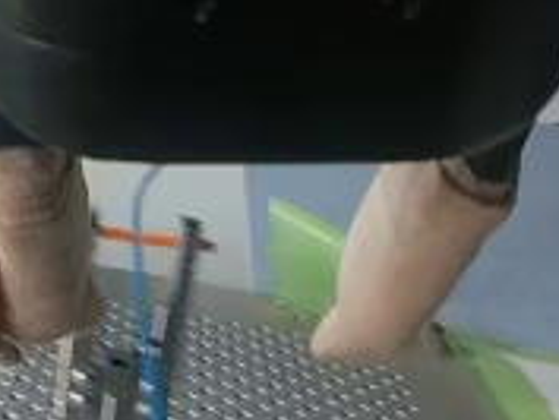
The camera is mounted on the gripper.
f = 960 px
> please estimate depth for the surface at (x=311, y=263)
Report lengths in cm.
73.0 cm.
> please estimate depth for the orange-tipped clip seen at (x=181, y=270)
Report lengths in cm.
26.1 cm.
> please estimate depth for the surface at (x=418, y=358)
Report lengths in cm.
63.9 cm.
